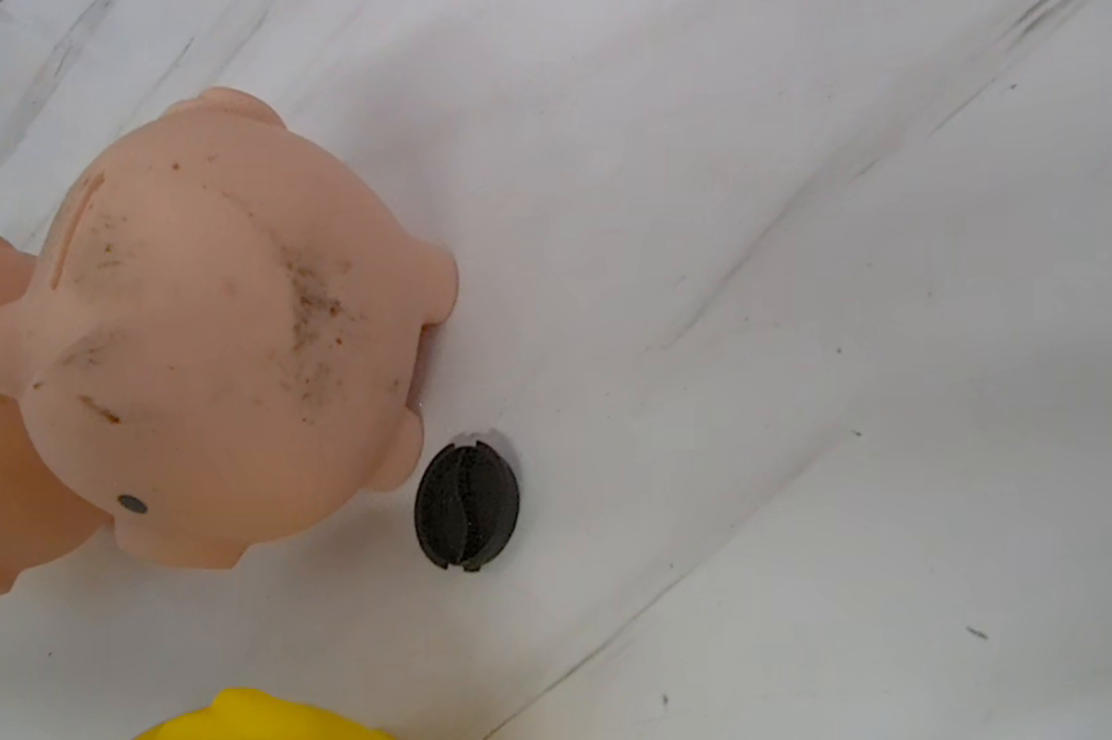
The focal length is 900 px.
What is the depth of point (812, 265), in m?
0.23
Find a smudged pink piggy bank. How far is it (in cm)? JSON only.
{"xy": [205, 346], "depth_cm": 21.6}
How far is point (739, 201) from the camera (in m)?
0.24
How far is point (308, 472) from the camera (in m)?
0.24
